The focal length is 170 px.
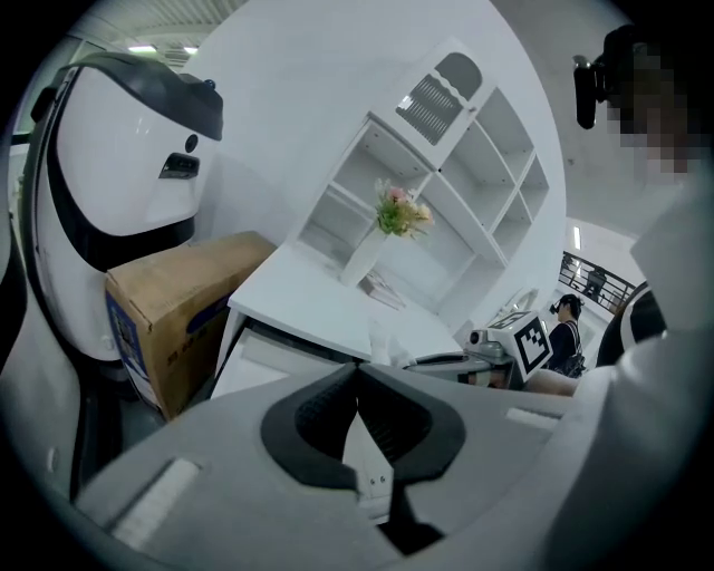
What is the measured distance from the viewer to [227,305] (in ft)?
1.41

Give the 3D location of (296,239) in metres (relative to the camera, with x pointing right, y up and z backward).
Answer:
(-0.219, 0.159, -0.565)

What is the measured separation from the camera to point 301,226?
540mm

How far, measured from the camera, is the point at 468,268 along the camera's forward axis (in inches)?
41.22

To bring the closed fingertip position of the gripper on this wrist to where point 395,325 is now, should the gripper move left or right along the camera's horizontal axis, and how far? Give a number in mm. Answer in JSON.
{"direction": "right", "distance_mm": 116}

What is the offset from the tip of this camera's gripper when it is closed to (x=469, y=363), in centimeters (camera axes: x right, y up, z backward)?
(13.0, -4.5, -6.5)

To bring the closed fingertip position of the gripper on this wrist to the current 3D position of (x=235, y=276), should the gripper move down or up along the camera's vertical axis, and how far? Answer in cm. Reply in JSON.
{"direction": "up", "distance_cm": 7.5}

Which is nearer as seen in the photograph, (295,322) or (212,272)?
(295,322)

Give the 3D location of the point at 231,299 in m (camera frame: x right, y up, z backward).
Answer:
(-0.192, -0.024, -0.220)

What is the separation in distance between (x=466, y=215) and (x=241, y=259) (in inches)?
36.02

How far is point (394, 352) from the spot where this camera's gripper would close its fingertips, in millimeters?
99

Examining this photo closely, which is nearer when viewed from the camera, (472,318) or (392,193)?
(392,193)

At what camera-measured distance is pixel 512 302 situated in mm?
1337

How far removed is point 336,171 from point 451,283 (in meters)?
1.02

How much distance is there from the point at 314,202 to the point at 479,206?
34.65 inches

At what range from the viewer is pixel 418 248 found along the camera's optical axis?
93.9cm

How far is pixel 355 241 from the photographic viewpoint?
86.2cm

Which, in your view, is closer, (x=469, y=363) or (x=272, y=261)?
(x=469, y=363)

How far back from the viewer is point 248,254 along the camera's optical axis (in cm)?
51.2

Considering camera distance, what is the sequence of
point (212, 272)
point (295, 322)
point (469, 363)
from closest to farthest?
point (469, 363), point (295, 322), point (212, 272)

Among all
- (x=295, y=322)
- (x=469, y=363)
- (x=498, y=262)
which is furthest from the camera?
(x=498, y=262)

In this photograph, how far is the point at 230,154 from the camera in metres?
0.57

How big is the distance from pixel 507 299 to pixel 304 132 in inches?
80.58

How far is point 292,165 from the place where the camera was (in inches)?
25.95

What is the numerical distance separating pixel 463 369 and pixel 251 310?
0.30 m

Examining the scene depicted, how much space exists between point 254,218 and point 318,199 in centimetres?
43.0

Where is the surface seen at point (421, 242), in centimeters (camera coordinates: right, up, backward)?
(36.6, 24.0, -92.5)
